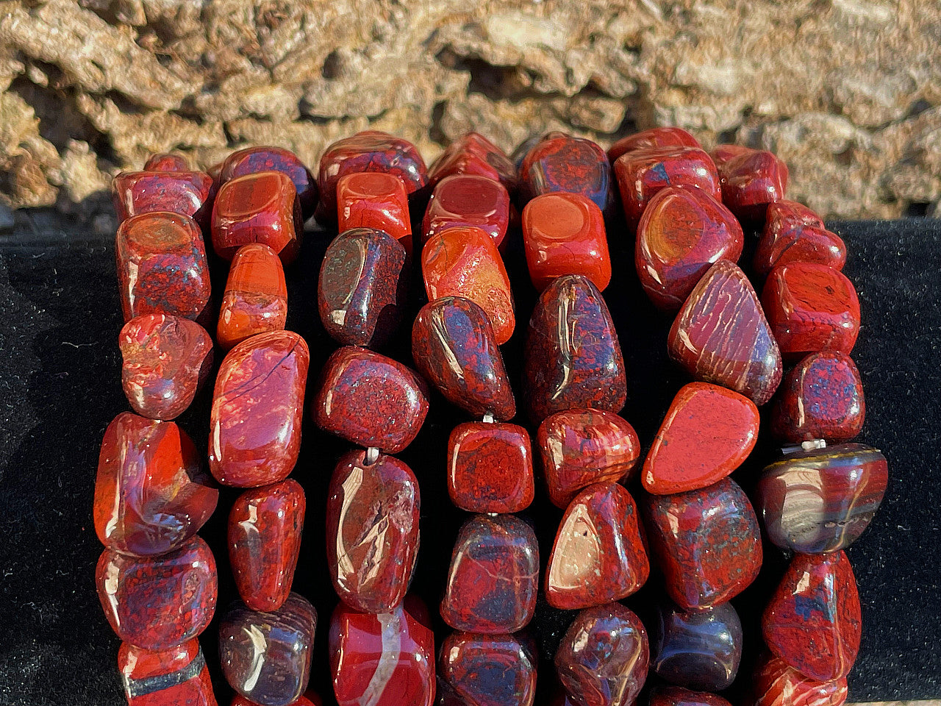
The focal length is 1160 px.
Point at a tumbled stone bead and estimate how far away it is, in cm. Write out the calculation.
Position in the image: (372, 530)
Endpoints: (365, 453), (372, 611)
Span in pixels = sqrt((372 - 365)**2 + (611 - 453)**2) = 158 px
Actual span ~ 1.6 cm
Depth = focal length * actual span / span in pixels = 1160 * 1.6 / 158 = 11.7 cm
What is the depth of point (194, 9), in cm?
14.0
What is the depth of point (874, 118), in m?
0.153
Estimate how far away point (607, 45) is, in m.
0.151
